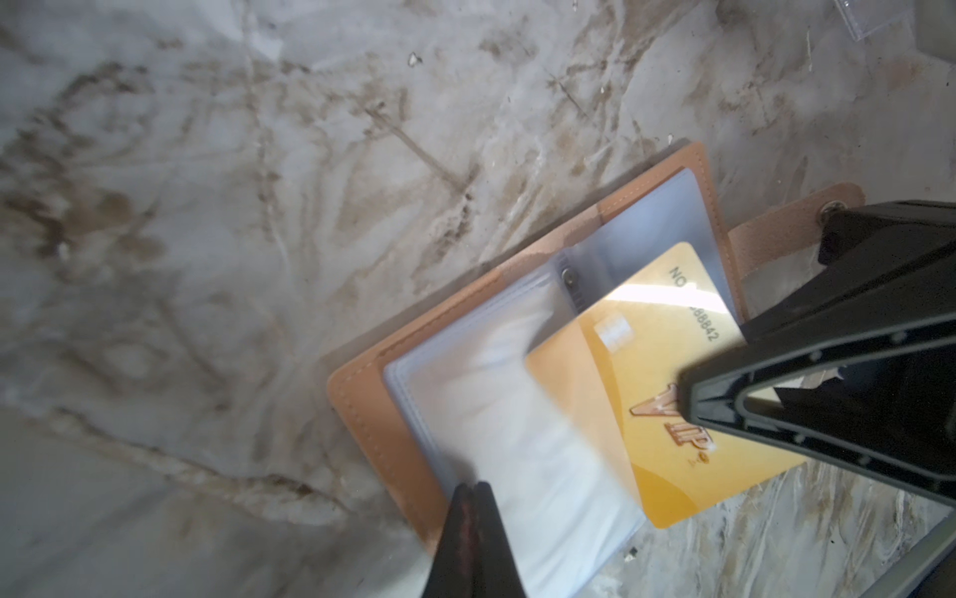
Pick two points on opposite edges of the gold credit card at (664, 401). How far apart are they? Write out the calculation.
Real span ≈ 7.9 cm
Edges: (604, 296), (722, 501)
Apparent span = √((722 - 604)² + (501 - 296)²) = 237 px
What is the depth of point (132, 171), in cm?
7.1
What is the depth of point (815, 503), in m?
0.190
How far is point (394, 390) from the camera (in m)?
0.091
